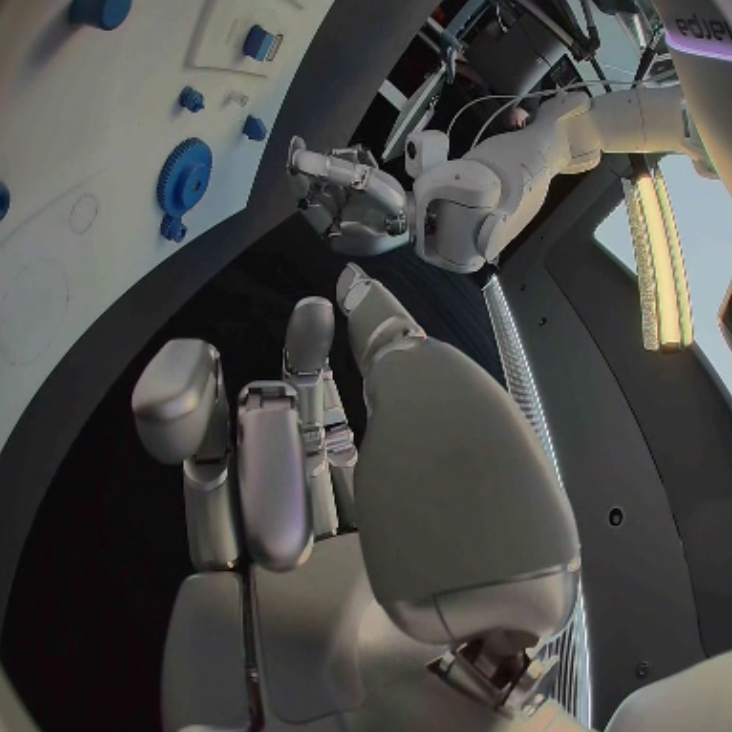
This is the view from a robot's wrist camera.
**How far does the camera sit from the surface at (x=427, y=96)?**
122 cm

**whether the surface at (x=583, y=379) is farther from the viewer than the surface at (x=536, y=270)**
No

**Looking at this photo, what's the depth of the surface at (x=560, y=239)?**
195 cm

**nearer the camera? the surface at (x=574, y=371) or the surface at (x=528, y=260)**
The surface at (x=574, y=371)

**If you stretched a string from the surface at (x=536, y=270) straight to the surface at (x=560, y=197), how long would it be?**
85 cm

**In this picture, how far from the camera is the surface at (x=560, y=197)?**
210 cm

